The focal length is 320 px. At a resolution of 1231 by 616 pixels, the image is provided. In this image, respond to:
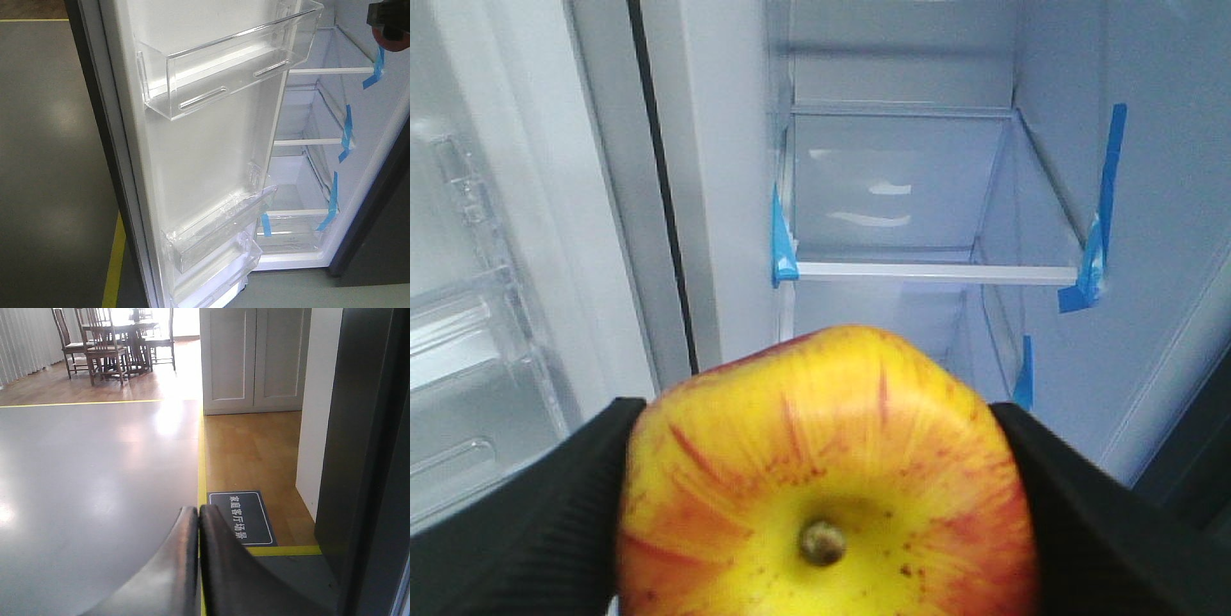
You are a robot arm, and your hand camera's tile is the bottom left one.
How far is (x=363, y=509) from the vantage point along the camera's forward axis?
13.90 inches

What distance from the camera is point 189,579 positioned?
7.1 centimetres

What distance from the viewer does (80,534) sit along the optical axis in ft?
5.124

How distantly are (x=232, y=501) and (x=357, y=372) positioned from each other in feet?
3.189

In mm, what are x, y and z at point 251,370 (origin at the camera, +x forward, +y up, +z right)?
(2836, 697, 486)

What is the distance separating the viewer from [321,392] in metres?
1.328

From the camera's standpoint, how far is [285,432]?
2.486 meters

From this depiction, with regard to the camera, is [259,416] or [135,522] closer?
[135,522]

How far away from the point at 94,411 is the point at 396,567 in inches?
131.72

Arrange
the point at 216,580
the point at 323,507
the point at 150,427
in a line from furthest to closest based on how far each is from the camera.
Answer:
the point at 150,427, the point at 323,507, the point at 216,580

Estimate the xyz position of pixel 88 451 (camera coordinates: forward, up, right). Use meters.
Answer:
(2.437, -0.024, -0.840)

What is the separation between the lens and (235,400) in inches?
116.75

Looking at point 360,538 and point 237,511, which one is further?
point 237,511

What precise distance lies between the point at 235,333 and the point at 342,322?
1773mm

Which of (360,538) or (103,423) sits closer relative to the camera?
(360,538)

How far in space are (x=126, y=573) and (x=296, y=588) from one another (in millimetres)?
676

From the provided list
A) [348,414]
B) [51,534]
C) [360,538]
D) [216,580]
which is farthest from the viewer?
[51,534]

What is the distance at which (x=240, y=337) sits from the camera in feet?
8.891

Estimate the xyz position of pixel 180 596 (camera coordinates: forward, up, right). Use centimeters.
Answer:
(6.3, -2.9, -0.3)

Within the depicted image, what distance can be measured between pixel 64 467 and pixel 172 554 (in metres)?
2.347

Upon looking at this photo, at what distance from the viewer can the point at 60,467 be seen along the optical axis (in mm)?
2242

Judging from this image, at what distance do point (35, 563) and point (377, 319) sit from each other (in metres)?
1.566

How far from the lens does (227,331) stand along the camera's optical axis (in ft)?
8.816
